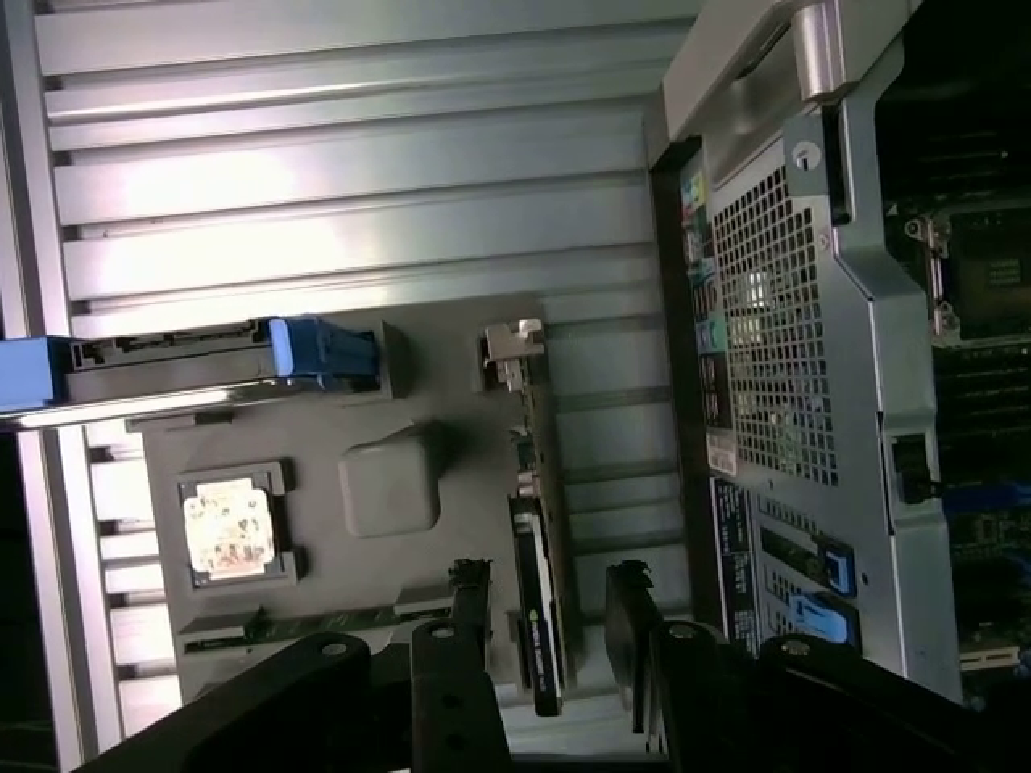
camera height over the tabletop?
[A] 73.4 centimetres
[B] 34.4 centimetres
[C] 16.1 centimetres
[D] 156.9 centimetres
B
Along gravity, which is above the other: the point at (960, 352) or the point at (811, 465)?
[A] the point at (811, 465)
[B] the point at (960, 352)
A
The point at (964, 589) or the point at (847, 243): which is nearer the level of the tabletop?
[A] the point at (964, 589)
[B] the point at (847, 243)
A
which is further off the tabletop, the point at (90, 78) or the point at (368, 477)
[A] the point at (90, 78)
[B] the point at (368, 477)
B
